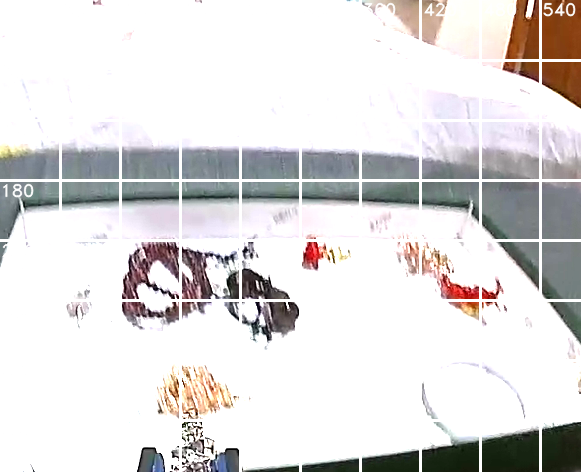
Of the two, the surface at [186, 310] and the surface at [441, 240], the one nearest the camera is the surface at [186, 310].
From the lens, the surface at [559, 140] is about 64.9 cm away.
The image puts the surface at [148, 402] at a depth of 23.6 cm.
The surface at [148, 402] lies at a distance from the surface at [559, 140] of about 62.6 cm.
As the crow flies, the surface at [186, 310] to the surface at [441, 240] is 21.5 cm.
